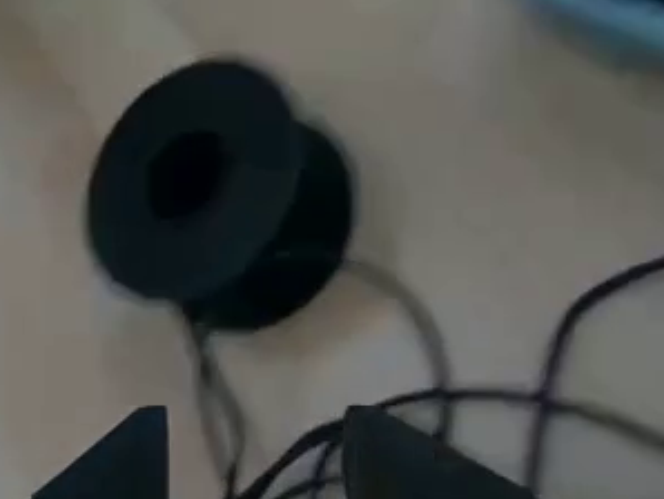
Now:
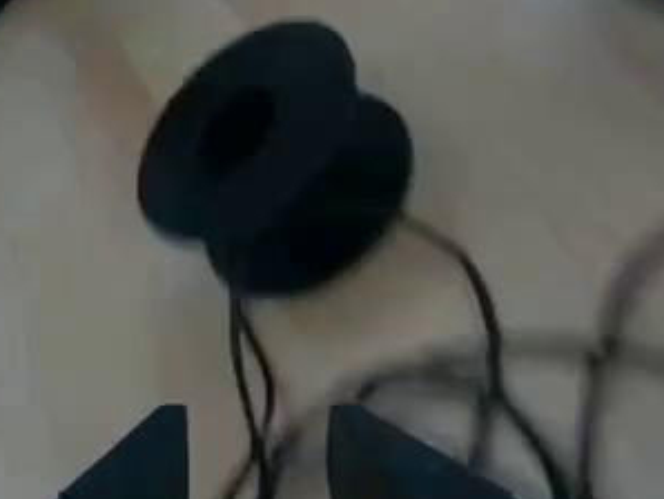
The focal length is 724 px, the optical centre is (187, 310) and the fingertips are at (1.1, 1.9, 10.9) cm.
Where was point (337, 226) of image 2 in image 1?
[291, 268]
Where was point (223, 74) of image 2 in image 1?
[163, 114]
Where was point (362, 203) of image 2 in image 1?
[313, 248]
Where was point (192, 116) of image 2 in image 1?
[135, 157]
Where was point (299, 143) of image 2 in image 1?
[252, 200]
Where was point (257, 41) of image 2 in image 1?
[197, 79]
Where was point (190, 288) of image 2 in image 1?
[145, 318]
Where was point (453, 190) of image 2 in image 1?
[396, 226]
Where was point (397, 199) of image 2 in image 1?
[343, 241]
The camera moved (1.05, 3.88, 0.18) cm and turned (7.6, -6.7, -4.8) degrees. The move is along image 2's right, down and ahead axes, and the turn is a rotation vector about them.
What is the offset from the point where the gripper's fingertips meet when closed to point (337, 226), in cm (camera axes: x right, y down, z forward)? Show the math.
Same point in image 1: (291, 268)
Lens distortion: small
With the camera's turn undone = (291, 268) rotated by (-7.6, 6.7, 4.8) degrees = (379, 377)
Shift in y = 377 − 226 = 151 px
Pixels from centre = 377 − 310 = 67 px
Depth = (focal length × move down − pixels from centre × move ahead) / shift = (724 × 3.88 − 67 × 0.18) / 151 = (2809.12 − 12.06) / 151 = 2797.06 / 151 = 18.5 cm
Right of the camera = (x − centre x) × depth / focal length = (337 − 187) × 18.5 / 724 = 3.8 cm
Down from the camera = (y − centre y) × depth / focal length = (226 − 310) × 18.5 / 724 = -2.1 cm
Offset = (right, down, depth) − fingertips = (3.8, -2.1, 18.5) − (1.1, 1.9, 10.9) = (2.7, -4.0, 7.6) cm
Is that point where the fingertips would close? no
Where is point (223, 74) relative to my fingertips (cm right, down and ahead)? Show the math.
Same point in image 1: (163, 114)
Lens distortion: small
With the camera's turn undone = (163, 114) rotated by (-7.6, 6.7, 4.8) degrees = (260, 216)
Shift in y = 216 − 74 = 142 px
Pixels from centre = 216 − 310 = -94 px
Depth = (focal length × move down − pixels from centre × move ahead) / shift = (724 × 3.88 − (-94) × 0.18) / 142 = (2809.12 − (-16.92)) / 142 = 2826.04 / 142 = 19.9 cm
Right of the camera = (x − centre x) × depth / focal length = (223 − 187) × 19.9 / 724 = 1.0 cm
Down from the camera = (y − centre y) × depth / focal length = (74 − 310) × 19.9 / 724 = -6.5 cm
Offset = (right, down, depth) − fingertips = (1.0, -6.5, 19.9) − (1.1, 1.9, 10.9) = (-0.1, -8.4, 9.0) cm
Is that point where the fingertips would close? no
